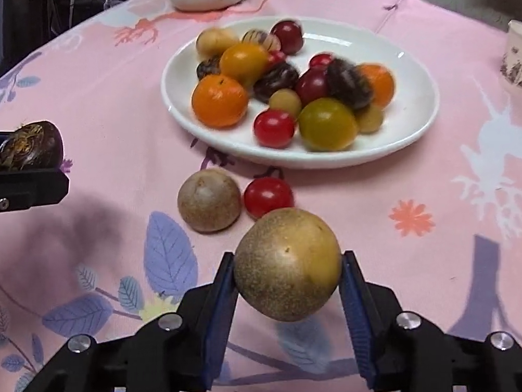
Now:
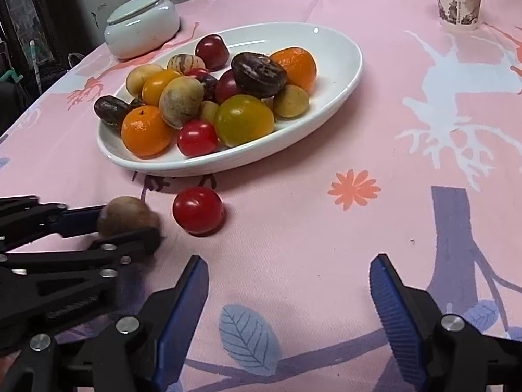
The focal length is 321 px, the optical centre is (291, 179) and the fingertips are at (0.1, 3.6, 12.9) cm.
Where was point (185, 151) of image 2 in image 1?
[260, 137]
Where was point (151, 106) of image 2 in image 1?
[231, 78]
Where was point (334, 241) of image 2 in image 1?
[390, 263]
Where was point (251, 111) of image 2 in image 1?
[339, 119]
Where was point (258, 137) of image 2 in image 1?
[338, 146]
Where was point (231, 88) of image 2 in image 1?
[319, 88]
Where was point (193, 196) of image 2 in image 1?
[268, 188]
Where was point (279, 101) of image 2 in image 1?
[362, 116]
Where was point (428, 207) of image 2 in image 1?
[469, 252]
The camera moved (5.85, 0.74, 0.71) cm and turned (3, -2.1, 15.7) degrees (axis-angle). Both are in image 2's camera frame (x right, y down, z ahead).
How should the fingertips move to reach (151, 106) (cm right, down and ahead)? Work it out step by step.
In image 1: (231, 78)
Lens distortion: too large to triangulate
Depth by eye ≈ 25.6 cm
Right of the camera ≈ -12.2 cm
Down from the camera ≈ -6.4 cm
Offset = (right, down, depth) - fingertips = (-12.2, -6.4, 25.6) - (0.1, 3.6, 12.9) = (-12.3, -10.0, 12.7) cm
If I closed now, would that point be between the fingertips? no
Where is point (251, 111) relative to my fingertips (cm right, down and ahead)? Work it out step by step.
In image 1: (339, 119)
Lens distortion: small
Corrected for the turn = (339, 119) rotated by (-3, 2.1, -15.7) degrees = (335, 124)
Parallax in x = 335 - 251 = 84 px
Pixels from centre = 335 - 291 = 44 px
Depth = (focal length * move right - pixels from centre * move ahead) / parallax = (321 * 5.85 - 44 * 0.71) / 84 = (1877.85 - 31.24) / 84 = 1846.61 / 84 = 22.0 cm
Right of the camera ≈ -2.8 cm
Down from the camera ≈ -4.8 cm
Offset = (right, down, depth) - fingertips = (-2.8, -4.8, 22.0) - (0.1, 3.6, 12.9) = (-2.9, -8.4, 9.1) cm
If I closed now, would that point be between the fingertips? no
